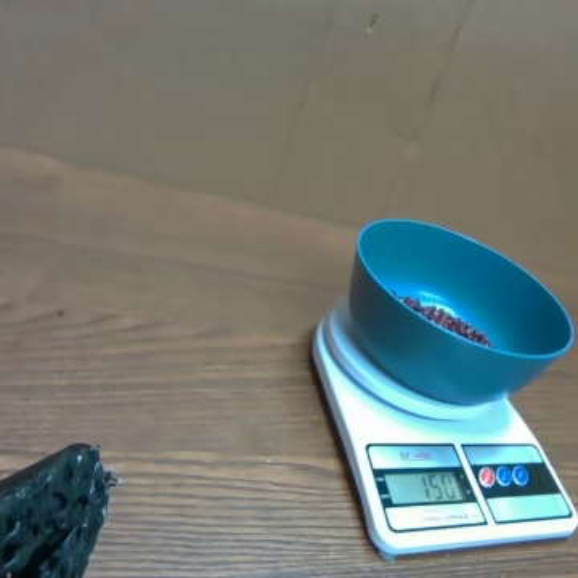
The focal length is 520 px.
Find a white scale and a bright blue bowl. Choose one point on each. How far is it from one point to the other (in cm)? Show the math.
White scale: at (458, 482), depth ≈ 32.5 cm
Bright blue bowl: at (421, 262), depth ≈ 44.7 cm
Gap across the image ≈ 14.4 cm
Depth gap = 44.7 - 32.5 = 12.2 cm
Total distance = √(gap across the image² + depth gap²) = √(14.4² + 12.2²) = 18.9 cm
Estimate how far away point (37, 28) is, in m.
0.466
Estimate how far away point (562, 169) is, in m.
0.716
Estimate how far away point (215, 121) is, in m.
0.554
